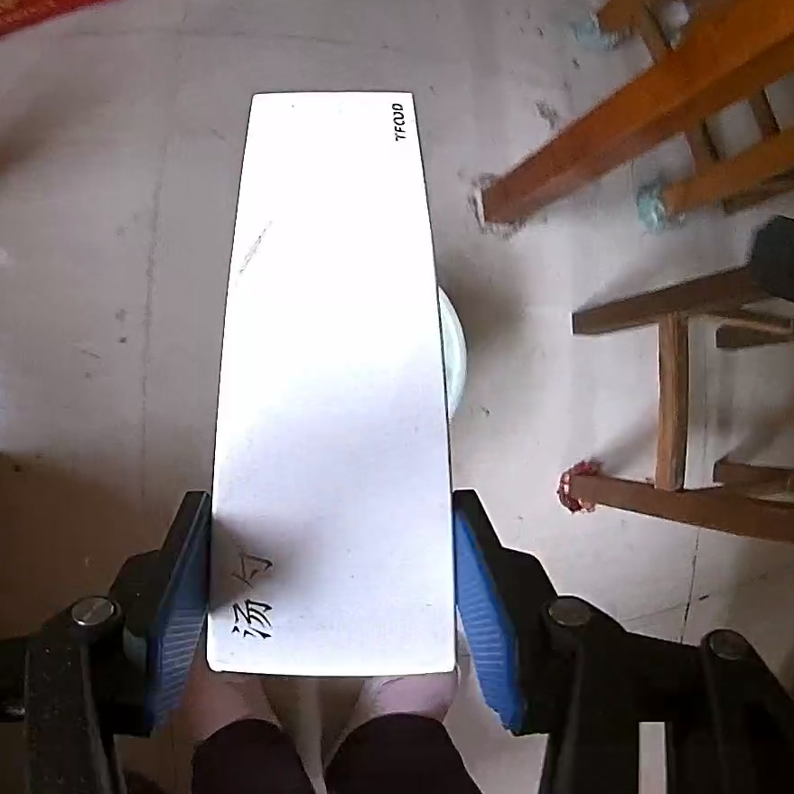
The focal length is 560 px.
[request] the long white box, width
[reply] I'd estimate 0.047 m.
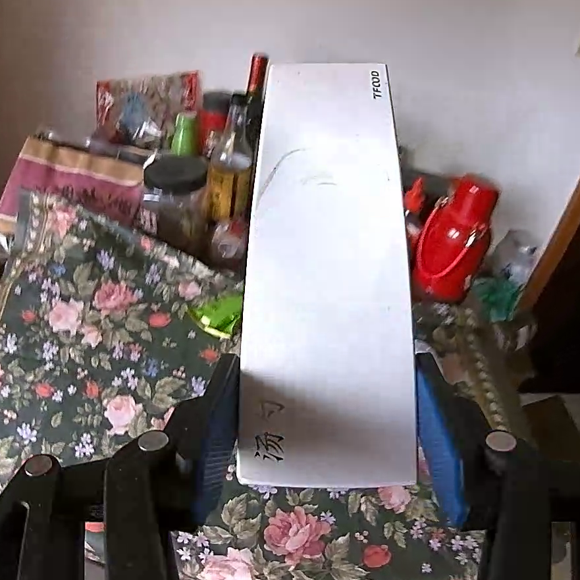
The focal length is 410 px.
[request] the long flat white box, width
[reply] I'd estimate 0.048 m.
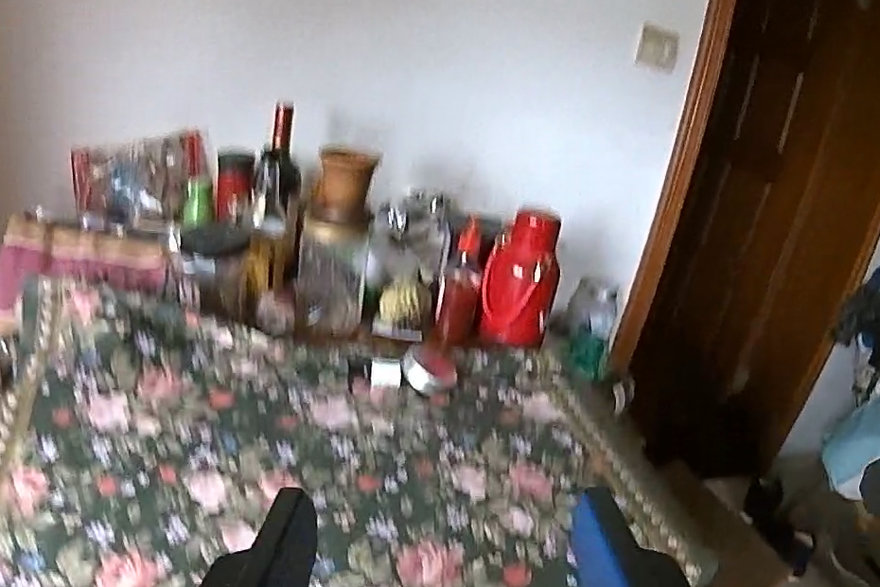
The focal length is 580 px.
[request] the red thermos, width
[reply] I'd estimate 0.106 m.
